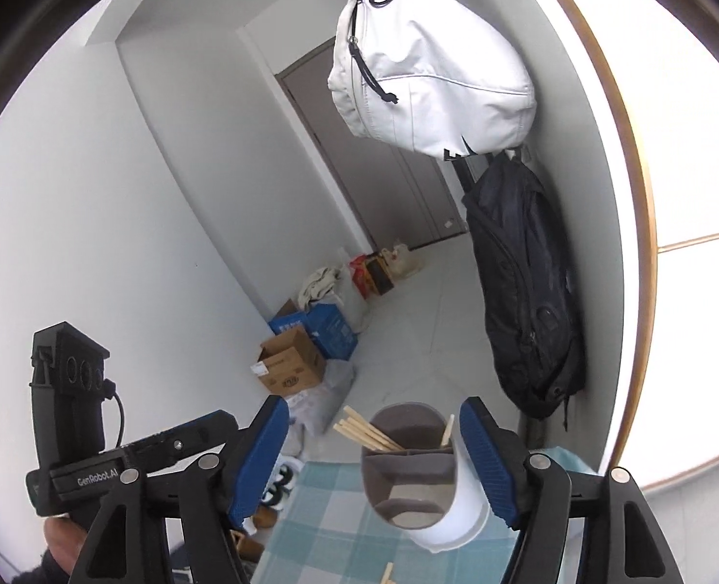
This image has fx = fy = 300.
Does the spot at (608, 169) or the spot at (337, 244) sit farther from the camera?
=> I think the spot at (337, 244).
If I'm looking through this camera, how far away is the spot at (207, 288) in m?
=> The camera is 1.249 m from the spot at (207, 288).
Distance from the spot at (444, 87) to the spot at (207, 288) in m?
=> Around 1.281 m.
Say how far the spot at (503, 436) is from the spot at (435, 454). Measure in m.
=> roughly 0.197 m
